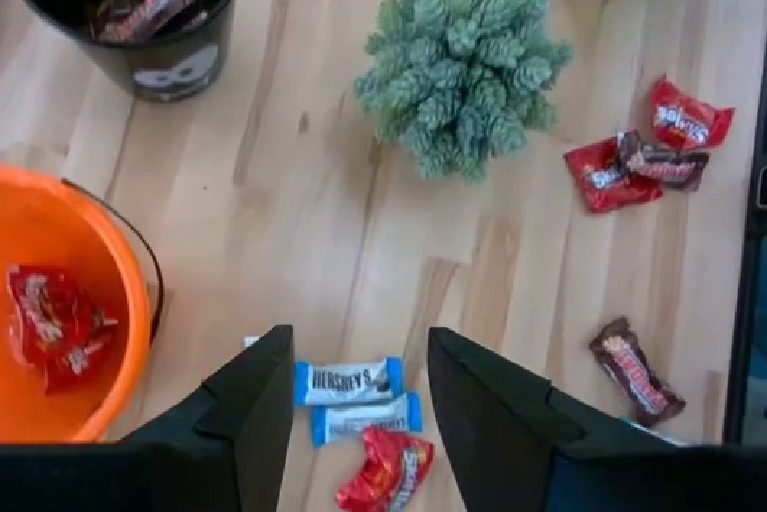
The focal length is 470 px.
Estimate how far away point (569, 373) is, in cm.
41.8
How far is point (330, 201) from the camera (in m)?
0.402
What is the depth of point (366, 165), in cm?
41.0
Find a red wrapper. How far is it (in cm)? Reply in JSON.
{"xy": [613, 188], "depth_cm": 43.4}
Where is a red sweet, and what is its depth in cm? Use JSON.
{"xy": [689, 123], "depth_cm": 44.4}
